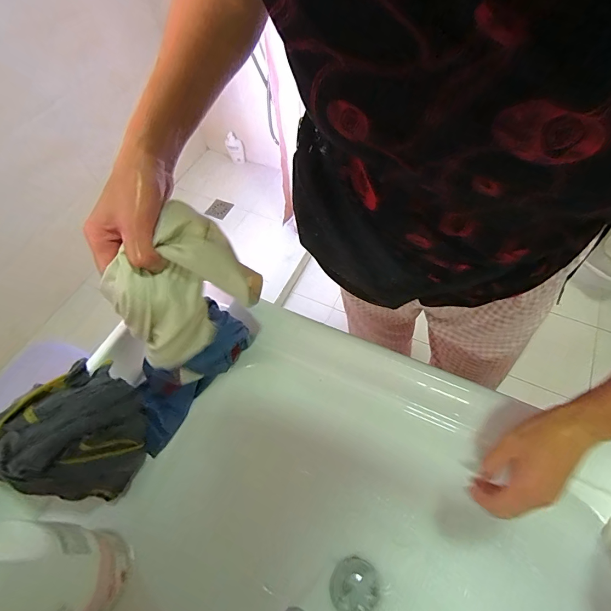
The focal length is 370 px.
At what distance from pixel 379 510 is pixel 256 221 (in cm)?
146.5

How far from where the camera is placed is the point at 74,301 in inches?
62.27

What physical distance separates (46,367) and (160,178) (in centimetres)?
119.9

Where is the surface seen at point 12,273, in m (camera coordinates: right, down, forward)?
(-1.043, -0.122, 1.425)

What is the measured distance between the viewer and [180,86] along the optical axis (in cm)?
35.4

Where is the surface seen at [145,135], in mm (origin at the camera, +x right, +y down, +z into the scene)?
(-141, -153, 340)

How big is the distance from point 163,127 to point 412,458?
1.699 feet

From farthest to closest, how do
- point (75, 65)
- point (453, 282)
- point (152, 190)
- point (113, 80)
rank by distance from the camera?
1. point (113, 80)
2. point (75, 65)
3. point (453, 282)
4. point (152, 190)

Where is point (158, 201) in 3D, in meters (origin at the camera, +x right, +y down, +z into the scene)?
(-0.134, -0.097, 0.355)

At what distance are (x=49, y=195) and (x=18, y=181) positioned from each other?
0.127 m

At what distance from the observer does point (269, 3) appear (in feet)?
0.664

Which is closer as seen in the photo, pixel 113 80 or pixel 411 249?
pixel 411 249

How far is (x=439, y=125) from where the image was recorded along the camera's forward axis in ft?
0.621

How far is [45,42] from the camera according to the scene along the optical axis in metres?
1.301

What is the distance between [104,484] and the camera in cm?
44.7

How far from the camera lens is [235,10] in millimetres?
352

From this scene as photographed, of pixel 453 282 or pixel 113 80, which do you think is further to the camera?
pixel 113 80

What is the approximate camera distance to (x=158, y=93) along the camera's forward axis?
345 mm

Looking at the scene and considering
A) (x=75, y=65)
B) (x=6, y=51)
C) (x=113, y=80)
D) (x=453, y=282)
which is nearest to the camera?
(x=453, y=282)

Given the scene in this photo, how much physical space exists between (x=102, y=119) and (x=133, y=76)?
0.231m

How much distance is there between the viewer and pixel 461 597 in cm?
46.5

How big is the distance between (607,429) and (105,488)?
1.703ft

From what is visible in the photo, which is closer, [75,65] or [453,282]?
[453,282]
